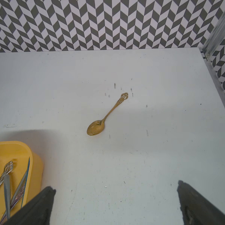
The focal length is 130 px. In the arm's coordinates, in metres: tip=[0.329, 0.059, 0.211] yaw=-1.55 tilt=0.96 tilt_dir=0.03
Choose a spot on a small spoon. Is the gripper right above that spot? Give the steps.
Small spoon: pixel (95, 128)
Spot straight below the gripper: (109, 190)
Gap right in the picture ≈ -0.035 m
Gap up in the picture ≈ 0.133 m
Picture right, in the arm's axes = (cos(yaw), sin(yaw)) = (cos(-1.55), sin(-1.55)) = (0.021, -1.000)
Picture up, in the arm's axes = (-sin(yaw), cos(yaw)) = (1.000, 0.021)
Move = gap right · picture right + gap up · picture up = -0.035 · (0.021, -1.000) + 0.133 · (1.000, 0.021) = (0.132, 0.038) m
Target = tip + move = (0.329, 0.059) + (0.132, 0.038) = (0.461, 0.097) m
Length of the move = √(0.132² + 0.038²) = 0.137 m
Lined up (within 0.02 m)? 0.137 ≥ 0.02, so no
